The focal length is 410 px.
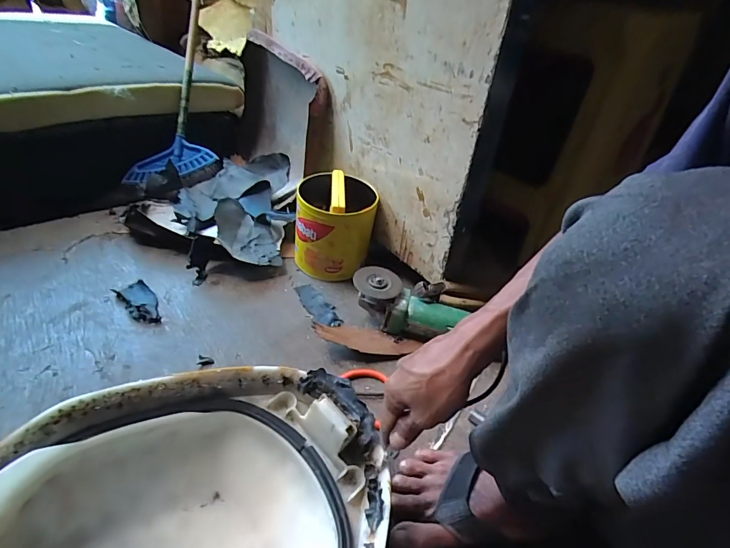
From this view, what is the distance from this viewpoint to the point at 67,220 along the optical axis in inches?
32.09

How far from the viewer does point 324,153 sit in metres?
0.82

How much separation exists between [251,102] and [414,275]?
689 mm

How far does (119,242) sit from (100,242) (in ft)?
0.11

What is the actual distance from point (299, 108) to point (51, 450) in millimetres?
709

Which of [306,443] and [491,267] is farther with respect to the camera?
[491,267]

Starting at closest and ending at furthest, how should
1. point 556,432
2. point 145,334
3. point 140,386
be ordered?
point 556,432 < point 140,386 < point 145,334

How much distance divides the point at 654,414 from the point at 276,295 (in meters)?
0.62

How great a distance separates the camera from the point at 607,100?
757 mm

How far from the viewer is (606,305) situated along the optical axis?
193 millimetres

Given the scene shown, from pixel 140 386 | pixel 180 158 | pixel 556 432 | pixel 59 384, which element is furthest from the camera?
pixel 180 158

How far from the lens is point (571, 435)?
25.6cm

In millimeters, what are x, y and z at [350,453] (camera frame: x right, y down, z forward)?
(-16, 188, 434)

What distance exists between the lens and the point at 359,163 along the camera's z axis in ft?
2.54

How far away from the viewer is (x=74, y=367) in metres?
0.58

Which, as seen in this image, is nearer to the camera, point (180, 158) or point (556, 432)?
point (556, 432)

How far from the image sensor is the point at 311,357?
641 millimetres

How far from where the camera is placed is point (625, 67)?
730mm

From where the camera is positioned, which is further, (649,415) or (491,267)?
(491,267)

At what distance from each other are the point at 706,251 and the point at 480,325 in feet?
0.65

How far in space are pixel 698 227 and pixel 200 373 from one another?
0.41 metres

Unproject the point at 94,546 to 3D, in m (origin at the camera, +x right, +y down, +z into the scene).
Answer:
(-0.245, 0.247, 0.367)

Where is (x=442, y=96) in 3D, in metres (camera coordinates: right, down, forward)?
(0.108, -0.250, 0.577)
